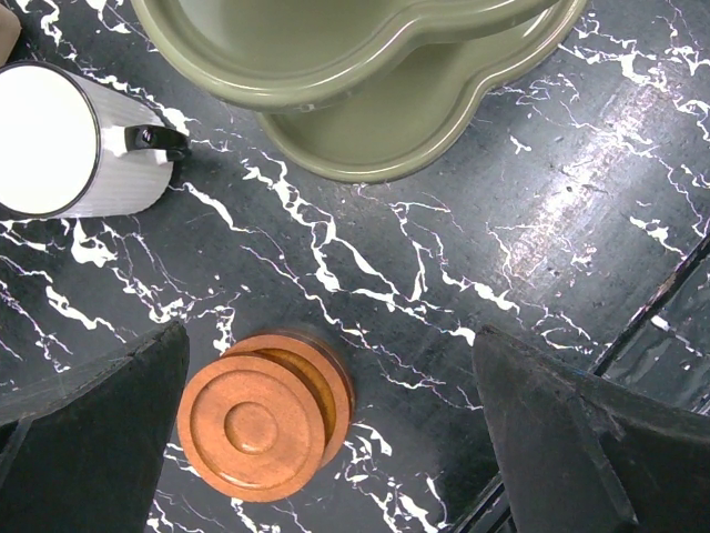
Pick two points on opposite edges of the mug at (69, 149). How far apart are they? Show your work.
Physical size ~ 8.3 cm
Edges: (42, 216), (97, 84)
Size in pixels = sqrt((97 - 42)**2 + (216 - 84)**2) = 143 px
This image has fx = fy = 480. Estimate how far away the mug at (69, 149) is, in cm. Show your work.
Distance = focal length * physical size / size in pixels = 480 * 8.3 / 143 = 27.9 cm
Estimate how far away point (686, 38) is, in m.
0.297
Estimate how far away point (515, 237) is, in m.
0.328
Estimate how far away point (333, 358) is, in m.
0.347
